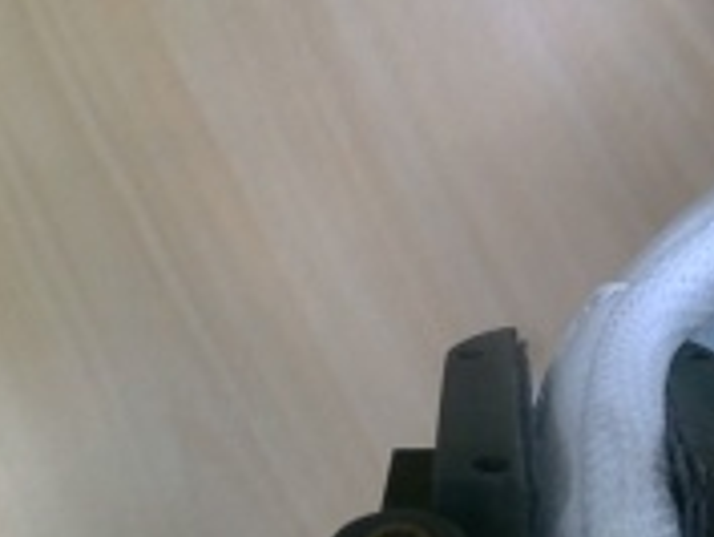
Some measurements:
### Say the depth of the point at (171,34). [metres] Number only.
0.23

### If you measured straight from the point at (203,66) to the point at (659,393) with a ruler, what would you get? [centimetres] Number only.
17

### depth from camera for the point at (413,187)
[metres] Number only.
0.21

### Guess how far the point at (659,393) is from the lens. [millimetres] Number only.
90

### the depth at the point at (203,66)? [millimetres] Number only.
228

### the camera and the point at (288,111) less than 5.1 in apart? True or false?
false

